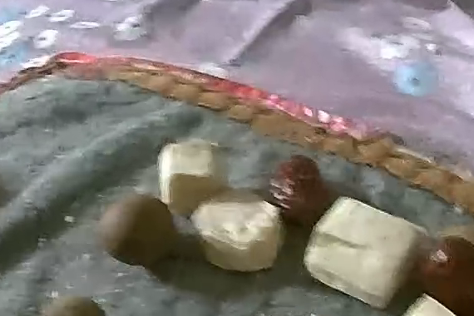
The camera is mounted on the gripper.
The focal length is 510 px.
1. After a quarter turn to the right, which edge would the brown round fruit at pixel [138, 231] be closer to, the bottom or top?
top
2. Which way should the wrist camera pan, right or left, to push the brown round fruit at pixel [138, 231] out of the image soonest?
right
